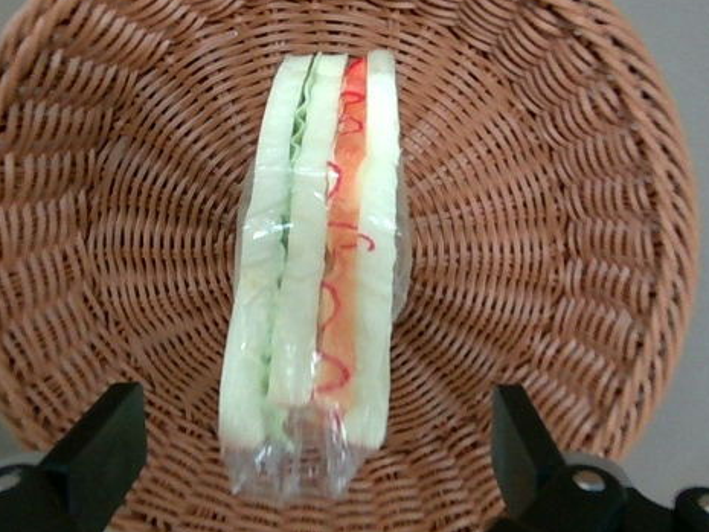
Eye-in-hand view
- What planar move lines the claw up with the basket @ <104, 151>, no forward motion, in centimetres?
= left 10.5, then up 5.8
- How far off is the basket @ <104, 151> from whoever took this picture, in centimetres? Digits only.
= 26.5
